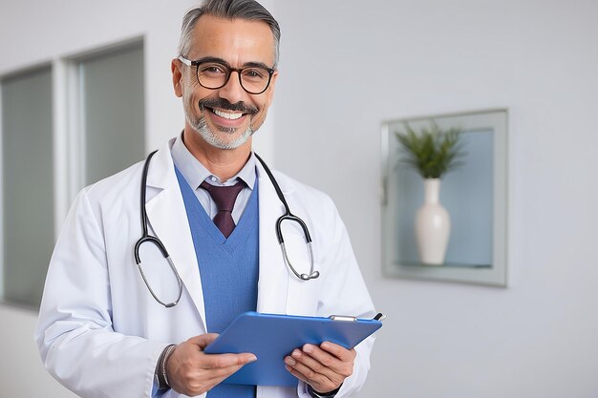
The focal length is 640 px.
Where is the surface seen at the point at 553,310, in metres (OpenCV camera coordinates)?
(0.83, 0.36, 2.07)

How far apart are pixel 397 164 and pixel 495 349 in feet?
2.50

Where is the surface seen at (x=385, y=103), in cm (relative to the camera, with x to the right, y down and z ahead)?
(34, -38, 250)

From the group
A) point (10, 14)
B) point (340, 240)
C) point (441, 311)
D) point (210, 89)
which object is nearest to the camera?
point (210, 89)

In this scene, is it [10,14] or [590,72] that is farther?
[10,14]

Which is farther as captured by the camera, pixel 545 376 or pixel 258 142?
pixel 258 142

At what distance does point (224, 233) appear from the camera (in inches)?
56.6

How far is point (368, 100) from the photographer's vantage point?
2562 millimetres

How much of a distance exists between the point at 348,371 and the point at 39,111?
10.5 ft

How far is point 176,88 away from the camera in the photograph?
152cm

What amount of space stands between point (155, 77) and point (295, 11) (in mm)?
715

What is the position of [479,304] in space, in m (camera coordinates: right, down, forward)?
(0.64, 0.38, 2.26)

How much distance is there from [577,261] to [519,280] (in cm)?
21

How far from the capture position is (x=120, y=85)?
3338 millimetres

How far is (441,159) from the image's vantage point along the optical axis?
2.28 metres

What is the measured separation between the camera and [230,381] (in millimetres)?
1349

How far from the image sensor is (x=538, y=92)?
2096 mm

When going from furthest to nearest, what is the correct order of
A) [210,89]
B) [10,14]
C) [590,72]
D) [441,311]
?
[10,14] → [441,311] → [590,72] → [210,89]

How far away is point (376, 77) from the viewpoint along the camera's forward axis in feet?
8.31

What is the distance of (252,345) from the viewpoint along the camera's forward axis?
113 cm

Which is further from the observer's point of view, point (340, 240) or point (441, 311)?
point (441, 311)

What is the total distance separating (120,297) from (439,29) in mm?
1570

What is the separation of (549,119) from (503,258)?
486 millimetres
